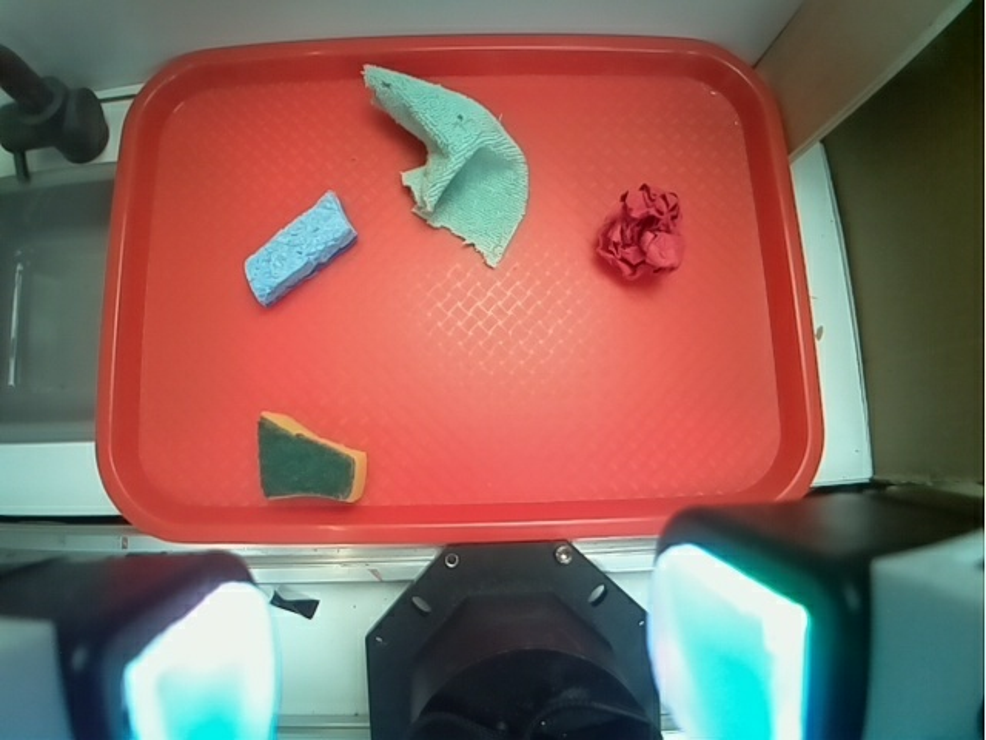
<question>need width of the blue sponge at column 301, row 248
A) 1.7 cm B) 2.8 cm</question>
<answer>B</answer>
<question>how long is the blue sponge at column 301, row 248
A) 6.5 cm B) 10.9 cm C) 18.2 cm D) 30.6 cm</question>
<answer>A</answer>
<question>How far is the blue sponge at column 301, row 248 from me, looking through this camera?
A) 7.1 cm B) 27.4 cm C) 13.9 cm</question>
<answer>B</answer>
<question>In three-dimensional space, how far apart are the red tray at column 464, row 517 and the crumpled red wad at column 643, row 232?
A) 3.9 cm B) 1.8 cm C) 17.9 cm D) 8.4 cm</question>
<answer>C</answer>
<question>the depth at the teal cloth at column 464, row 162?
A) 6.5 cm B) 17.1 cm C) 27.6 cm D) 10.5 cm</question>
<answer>C</answer>
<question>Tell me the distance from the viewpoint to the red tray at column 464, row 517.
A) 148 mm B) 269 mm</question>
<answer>B</answer>
